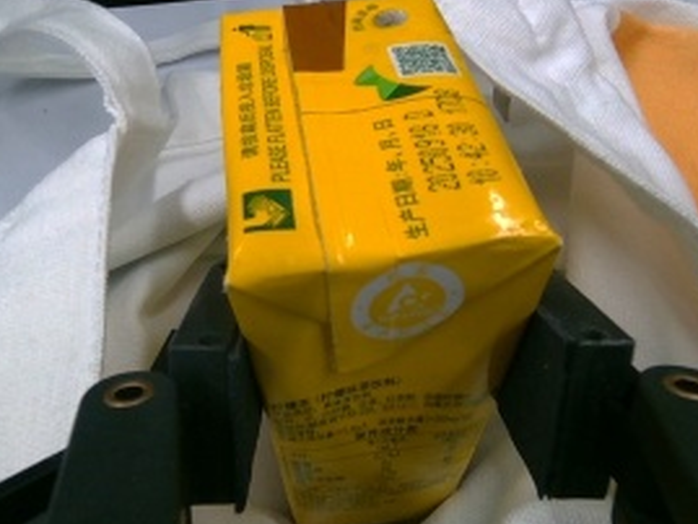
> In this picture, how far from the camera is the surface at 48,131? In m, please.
0.245 m
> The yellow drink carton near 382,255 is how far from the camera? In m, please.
0.066 m
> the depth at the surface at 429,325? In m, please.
0.076 m
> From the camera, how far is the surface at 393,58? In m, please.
0.087 m
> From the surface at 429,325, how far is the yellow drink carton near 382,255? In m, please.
0.015 m
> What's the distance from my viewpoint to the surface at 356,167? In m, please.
0.074 m
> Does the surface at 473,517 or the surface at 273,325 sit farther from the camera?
the surface at 473,517
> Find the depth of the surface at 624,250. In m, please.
0.125 m
